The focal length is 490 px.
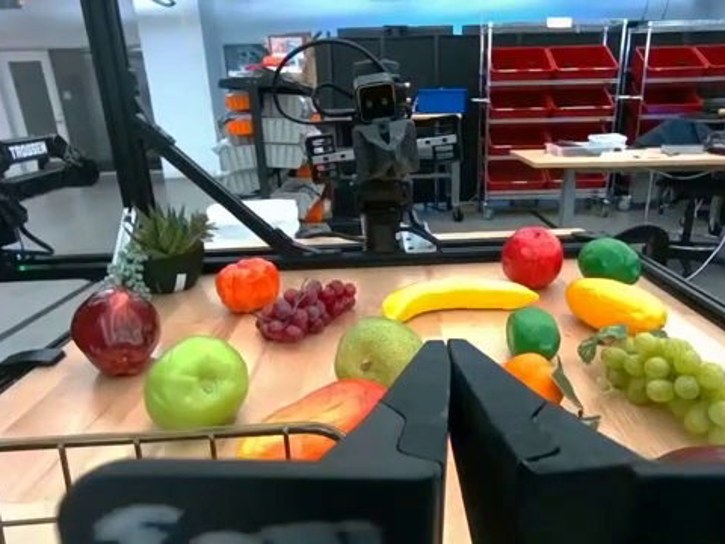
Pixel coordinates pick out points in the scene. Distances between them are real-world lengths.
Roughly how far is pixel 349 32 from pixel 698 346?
4816mm

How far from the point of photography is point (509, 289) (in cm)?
57.0

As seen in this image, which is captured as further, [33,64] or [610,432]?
[33,64]

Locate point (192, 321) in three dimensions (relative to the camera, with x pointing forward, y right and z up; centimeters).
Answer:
(60.1, -20.3, -5.9)

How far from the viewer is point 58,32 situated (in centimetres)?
496.6

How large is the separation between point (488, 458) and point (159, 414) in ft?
1.13

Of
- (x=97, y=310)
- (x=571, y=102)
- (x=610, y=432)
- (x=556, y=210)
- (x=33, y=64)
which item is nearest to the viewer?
(x=610, y=432)

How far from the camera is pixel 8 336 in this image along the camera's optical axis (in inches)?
101.87

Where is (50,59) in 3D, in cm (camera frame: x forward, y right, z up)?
(515.8, -315.7, 215.5)

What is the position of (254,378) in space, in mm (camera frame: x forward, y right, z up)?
(465, -100, -100)

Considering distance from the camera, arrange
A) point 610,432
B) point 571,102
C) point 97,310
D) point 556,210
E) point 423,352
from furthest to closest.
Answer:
point 556,210 → point 571,102 → point 97,310 → point 610,432 → point 423,352

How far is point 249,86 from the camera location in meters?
2.57

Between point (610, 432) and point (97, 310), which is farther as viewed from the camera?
point (97, 310)

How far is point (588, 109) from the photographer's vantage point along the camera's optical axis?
4117mm

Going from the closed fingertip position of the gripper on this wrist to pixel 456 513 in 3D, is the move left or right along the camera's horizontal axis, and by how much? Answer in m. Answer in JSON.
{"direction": "right", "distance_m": 0.040}

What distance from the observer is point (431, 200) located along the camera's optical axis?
15.294 feet

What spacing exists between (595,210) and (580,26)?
5.437 ft

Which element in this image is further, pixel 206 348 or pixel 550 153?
pixel 550 153

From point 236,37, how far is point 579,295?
17.554ft

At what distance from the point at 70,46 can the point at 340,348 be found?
5.88 m

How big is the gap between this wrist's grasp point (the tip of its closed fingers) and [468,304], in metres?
0.48

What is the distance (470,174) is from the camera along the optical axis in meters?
4.56

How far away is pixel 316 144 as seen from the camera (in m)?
0.59

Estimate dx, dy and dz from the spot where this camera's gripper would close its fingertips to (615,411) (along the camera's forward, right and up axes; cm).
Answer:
(27.0, 18.6, -9.4)

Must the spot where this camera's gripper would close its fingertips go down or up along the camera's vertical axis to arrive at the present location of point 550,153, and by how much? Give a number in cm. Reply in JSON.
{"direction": "up", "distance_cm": 70.5}

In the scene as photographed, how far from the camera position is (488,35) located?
423.3 centimetres

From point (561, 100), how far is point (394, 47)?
1.57 metres
